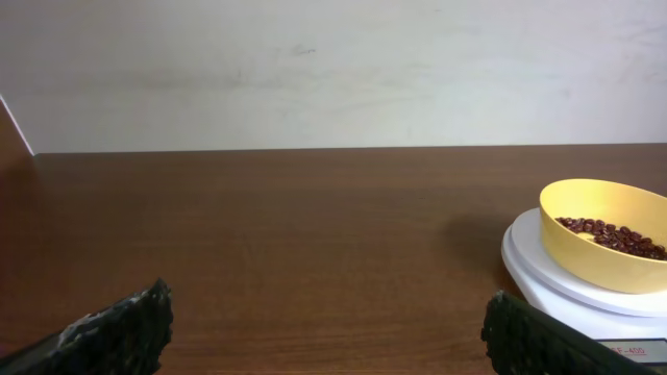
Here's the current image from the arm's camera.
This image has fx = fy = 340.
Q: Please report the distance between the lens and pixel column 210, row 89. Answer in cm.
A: around 57.1cm
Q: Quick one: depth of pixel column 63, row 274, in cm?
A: around 34.6cm
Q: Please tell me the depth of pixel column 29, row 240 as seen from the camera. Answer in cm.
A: around 39.8cm
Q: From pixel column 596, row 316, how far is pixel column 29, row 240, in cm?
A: around 58.5cm
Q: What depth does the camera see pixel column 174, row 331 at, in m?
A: around 0.285m
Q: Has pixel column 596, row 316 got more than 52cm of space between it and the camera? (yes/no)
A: no
